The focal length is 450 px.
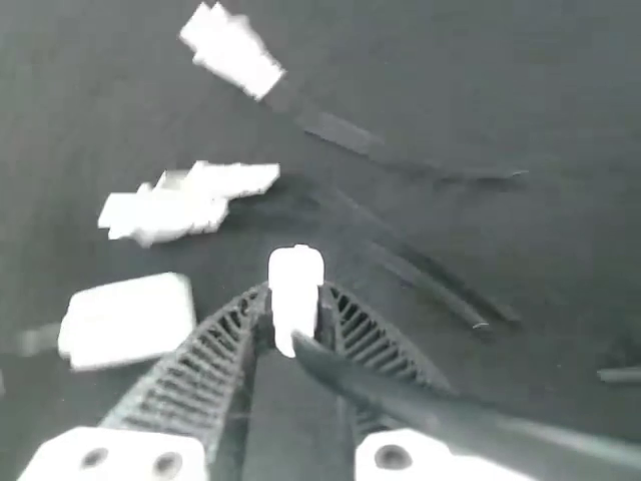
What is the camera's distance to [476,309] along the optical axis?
20.7 cm

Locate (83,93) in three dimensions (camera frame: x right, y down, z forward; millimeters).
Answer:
(-124, -76, 245)

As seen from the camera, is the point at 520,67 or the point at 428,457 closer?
the point at 428,457

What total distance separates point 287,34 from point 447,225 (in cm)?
13.3

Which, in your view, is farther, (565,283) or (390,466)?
(565,283)

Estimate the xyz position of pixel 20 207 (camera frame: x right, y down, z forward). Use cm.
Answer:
(-14.9, -1.3, 23.2)

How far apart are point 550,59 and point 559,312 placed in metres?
0.129

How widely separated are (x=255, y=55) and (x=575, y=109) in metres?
0.166

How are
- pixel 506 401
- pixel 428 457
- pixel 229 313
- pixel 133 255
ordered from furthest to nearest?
pixel 133 255 → pixel 506 401 → pixel 229 313 → pixel 428 457

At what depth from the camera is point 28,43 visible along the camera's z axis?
25.5 centimetres

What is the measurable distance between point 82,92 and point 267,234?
0.130 m

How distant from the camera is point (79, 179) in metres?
0.233

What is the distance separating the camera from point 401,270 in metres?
0.213

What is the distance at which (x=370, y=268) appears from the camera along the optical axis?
0.214 meters

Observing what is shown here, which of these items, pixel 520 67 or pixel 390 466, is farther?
pixel 520 67

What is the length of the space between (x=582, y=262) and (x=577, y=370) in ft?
0.159

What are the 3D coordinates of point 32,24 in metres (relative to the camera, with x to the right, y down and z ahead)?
(-0.161, -0.120, 0.259)

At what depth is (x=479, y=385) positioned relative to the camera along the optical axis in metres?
0.200

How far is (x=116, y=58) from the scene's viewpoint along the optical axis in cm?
24.9

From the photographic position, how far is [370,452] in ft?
0.242

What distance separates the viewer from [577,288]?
0.680 ft

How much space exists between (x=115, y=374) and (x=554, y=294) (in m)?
0.204

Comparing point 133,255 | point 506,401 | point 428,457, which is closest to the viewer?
point 428,457
